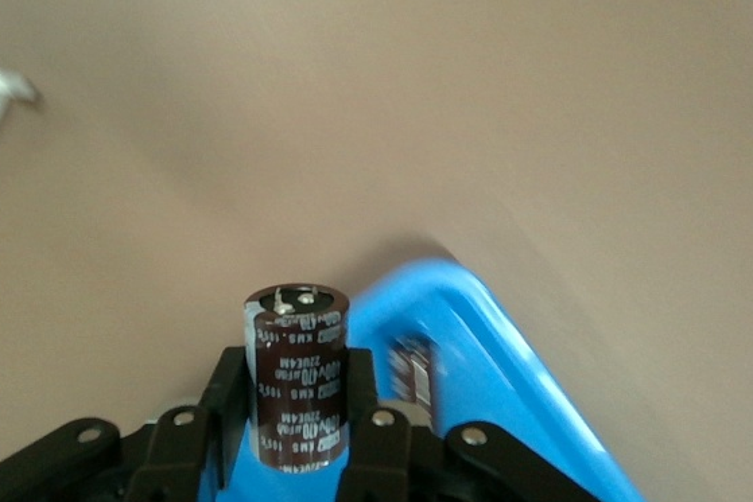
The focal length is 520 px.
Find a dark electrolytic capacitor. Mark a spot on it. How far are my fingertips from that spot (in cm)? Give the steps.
Where the fingertips would meet: at (296, 396), depth ≈ 16.4 cm
Dark electrolytic capacitor: at (295, 320), depth ≈ 13.4 cm
Ahead = object depth - fingertip depth = 13.4 - 16.4 = -3.0 cm
Right of the fingertips ≈ 0.2 cm
Down from the fingertips ≈ -3.1 cm
Total distance = √(ahead² + right² + down²) = √((-3.0)² + 0.2² + (-3.1)²) = 4.3 cm
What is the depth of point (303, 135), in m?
0.33
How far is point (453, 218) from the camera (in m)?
0.33
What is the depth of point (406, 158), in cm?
32.6
